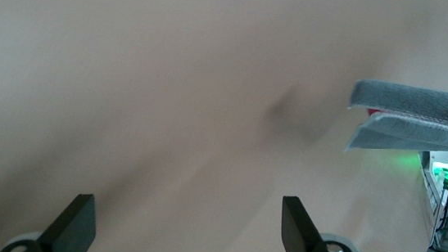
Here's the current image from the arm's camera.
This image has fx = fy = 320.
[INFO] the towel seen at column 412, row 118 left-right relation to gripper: right
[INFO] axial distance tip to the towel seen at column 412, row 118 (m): 0.188
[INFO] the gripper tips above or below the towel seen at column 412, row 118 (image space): below
